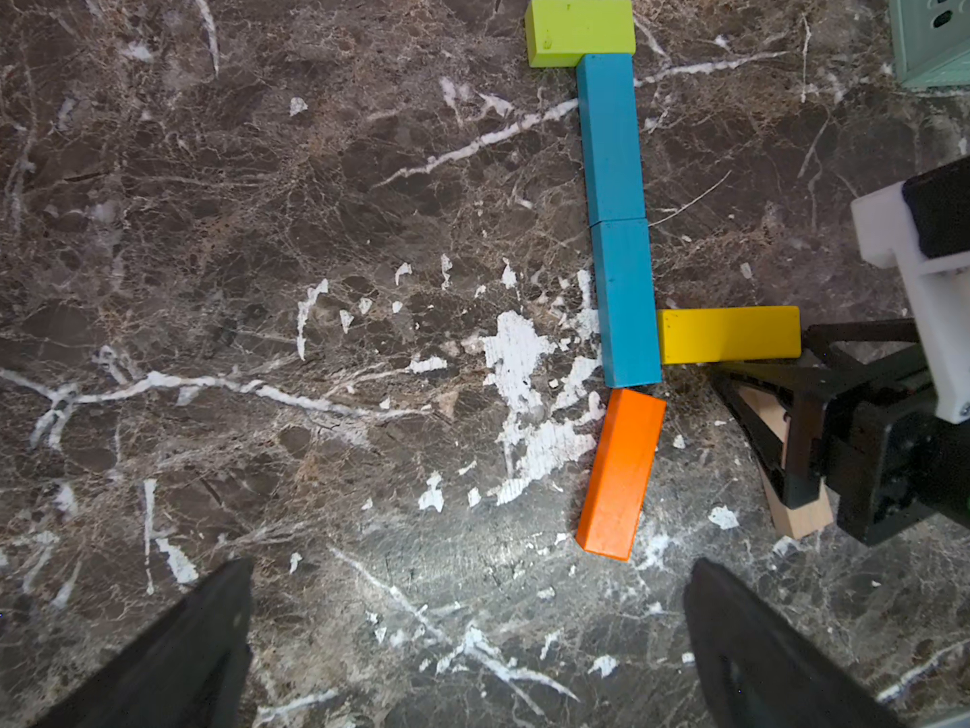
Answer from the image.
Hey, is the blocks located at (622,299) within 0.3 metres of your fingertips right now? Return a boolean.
True
